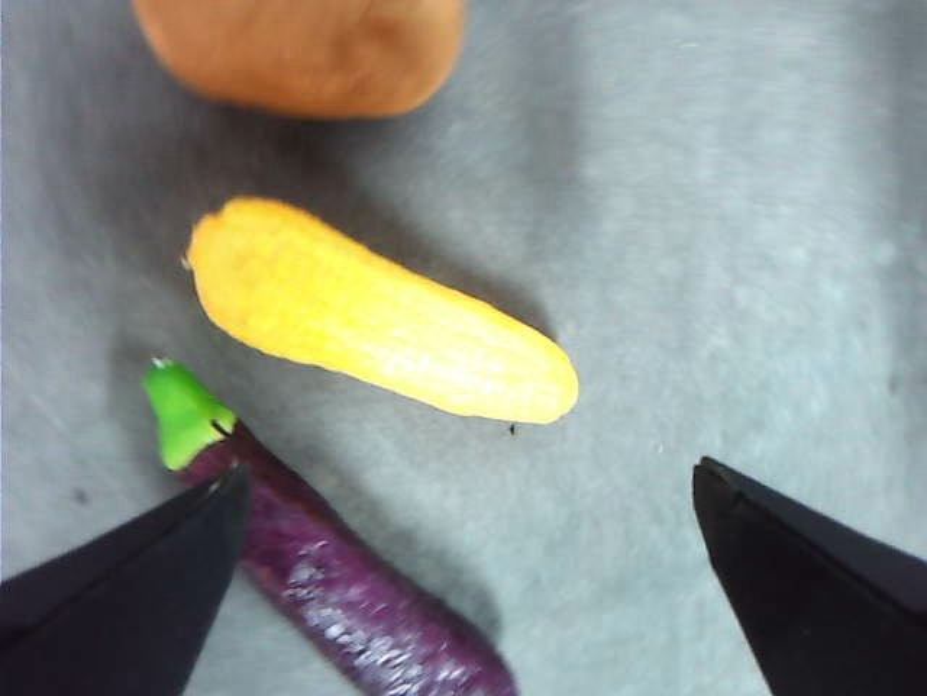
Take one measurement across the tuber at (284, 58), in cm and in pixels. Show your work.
Physical size ≈ 8.7 cm
Opposite edges: (158, 58), (456, 58)
Size in pixels = 456 - 158 = 298 px
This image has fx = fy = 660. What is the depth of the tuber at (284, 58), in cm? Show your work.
Depth = focal length * physical size / size in pixels = 660 * 8.7 / 298 = 19.3 cm
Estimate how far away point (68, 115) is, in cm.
20.5
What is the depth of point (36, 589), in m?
0.08
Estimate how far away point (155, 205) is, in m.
0.21
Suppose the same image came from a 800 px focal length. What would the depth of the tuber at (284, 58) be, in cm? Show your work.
Depth = focal length * physical size / size in pixels = 800 * 8.7 / 298 = 23.4 cm
